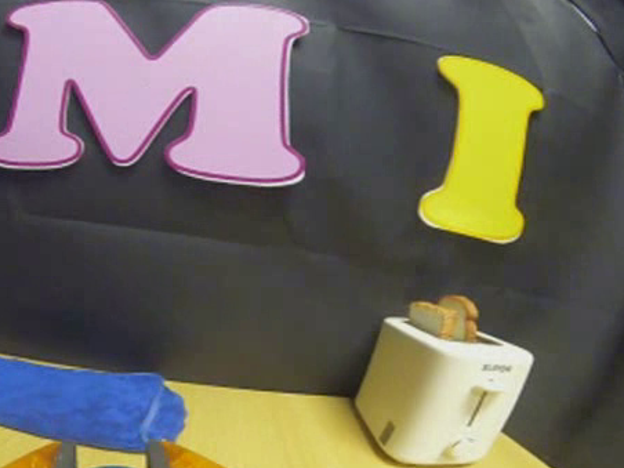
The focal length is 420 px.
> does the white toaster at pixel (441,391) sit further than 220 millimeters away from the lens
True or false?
true
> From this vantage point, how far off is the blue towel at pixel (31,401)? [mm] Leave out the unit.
307
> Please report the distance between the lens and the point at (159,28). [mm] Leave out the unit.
427
